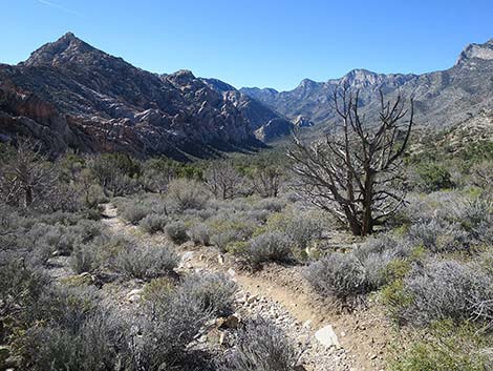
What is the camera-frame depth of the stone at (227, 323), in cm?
464.8
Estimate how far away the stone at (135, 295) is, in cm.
572.3
